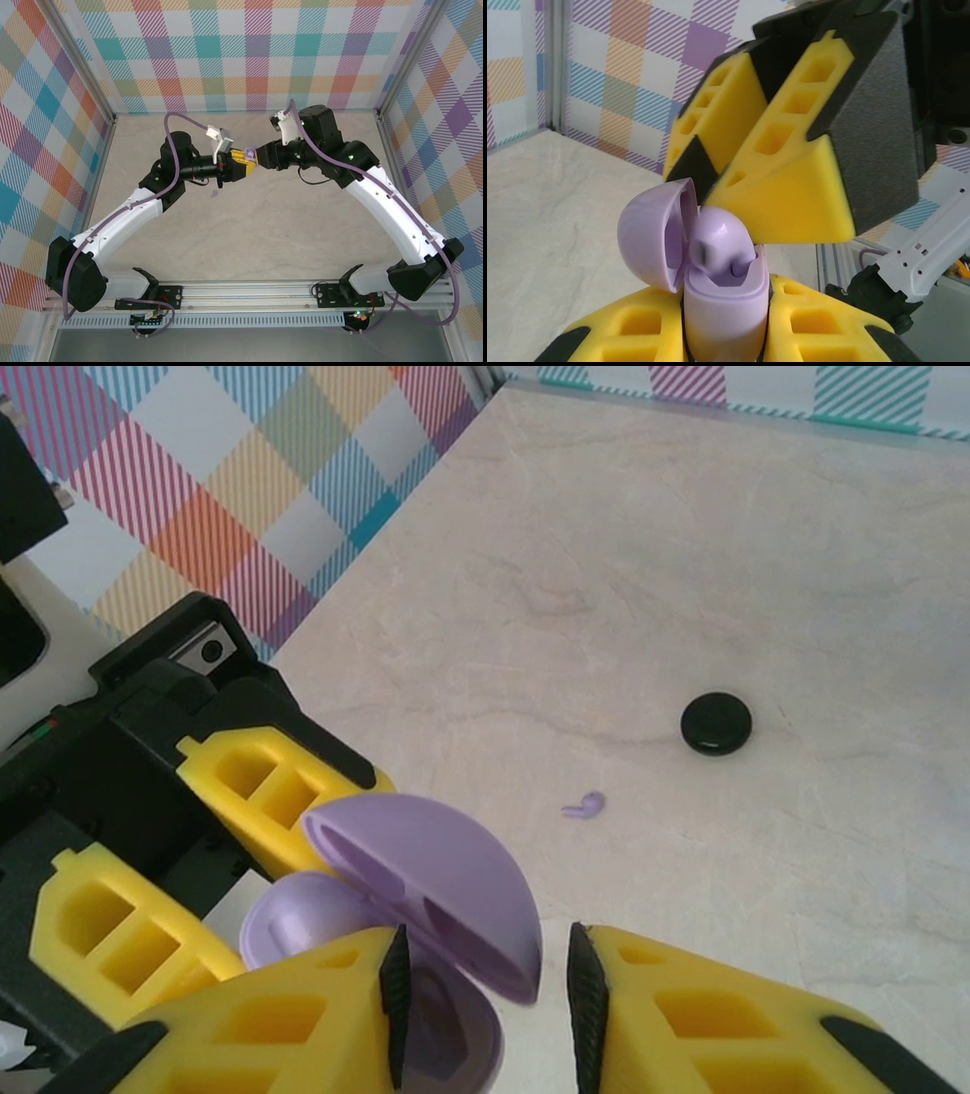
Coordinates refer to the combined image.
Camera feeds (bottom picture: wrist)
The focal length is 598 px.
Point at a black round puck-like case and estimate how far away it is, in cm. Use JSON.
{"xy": [716, 726], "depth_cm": 43.0}
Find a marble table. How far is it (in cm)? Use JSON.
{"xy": [728, 549], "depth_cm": 51.3}
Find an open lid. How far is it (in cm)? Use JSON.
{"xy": [442, 875], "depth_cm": 8.7}
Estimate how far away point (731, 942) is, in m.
0.381
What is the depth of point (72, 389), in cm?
52.0
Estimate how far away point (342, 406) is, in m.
0.695
